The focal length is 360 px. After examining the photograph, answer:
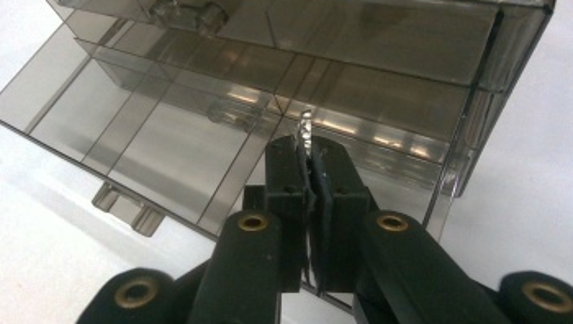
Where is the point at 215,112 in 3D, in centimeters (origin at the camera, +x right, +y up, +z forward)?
(-4.3, 3.0, 21.3)

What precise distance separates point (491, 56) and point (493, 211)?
0.295ft

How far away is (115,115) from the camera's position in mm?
245

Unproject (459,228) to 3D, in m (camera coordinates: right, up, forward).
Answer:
(0.077, -0.030, 0.165)

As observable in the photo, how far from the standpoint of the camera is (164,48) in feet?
0.578

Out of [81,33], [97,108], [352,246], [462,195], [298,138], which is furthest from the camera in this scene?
[97,108]

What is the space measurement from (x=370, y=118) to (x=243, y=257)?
0.105 metres

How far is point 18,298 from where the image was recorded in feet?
0.614

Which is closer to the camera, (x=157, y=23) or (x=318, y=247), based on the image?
(x=318, y=247)

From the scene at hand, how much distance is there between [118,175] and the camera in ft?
0.713

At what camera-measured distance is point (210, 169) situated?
206 millimetres

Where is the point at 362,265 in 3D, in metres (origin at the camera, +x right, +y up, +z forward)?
(0.016, -0.023, 0.079)

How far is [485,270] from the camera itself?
0.154 metres

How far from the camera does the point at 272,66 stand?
151mm

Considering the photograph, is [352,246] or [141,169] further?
[141,169]

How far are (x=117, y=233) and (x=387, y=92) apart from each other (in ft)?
0.529

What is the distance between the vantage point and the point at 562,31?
0.208m

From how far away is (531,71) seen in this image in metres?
0.199

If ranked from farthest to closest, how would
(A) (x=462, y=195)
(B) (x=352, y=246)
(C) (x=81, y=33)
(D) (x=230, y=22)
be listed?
(C) (x=81, y=33)
(A) (x=462, y=195)
(D) (x=230, y=22)
(B) (x=352, y=246)

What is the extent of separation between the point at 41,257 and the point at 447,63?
0.226 meters

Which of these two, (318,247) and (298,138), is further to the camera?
(298,138)

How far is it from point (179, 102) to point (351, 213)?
0.580 ft

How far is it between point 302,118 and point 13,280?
0.637ft
